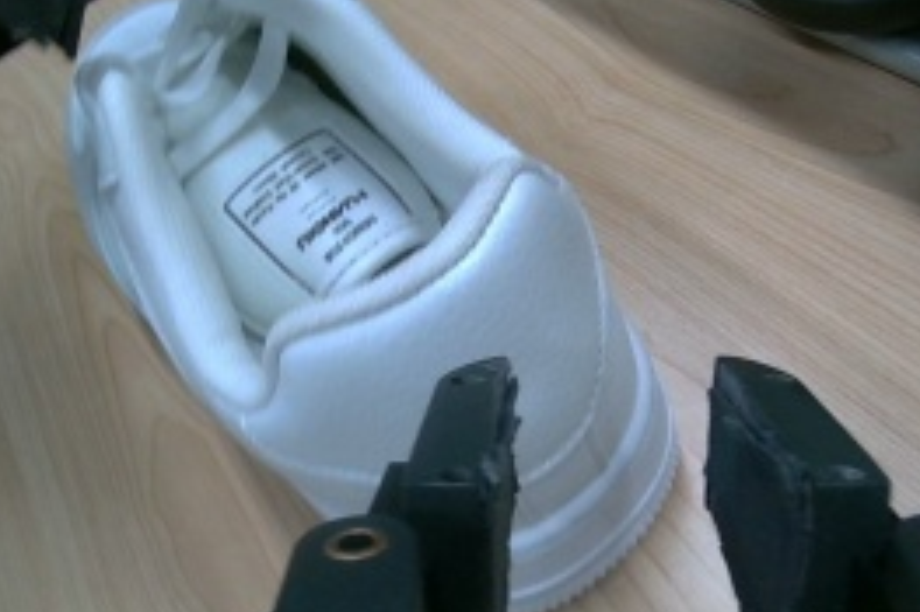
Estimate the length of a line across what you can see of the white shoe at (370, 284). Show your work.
Actual size ≈ 7.5 cm
Opposite edges: (235, 436), (501, 139)
Size in the image = √((501 - 235)² + (436 - 139)²) = 399 px
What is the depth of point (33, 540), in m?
0.231
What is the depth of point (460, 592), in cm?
7.4
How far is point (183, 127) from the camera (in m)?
0.194
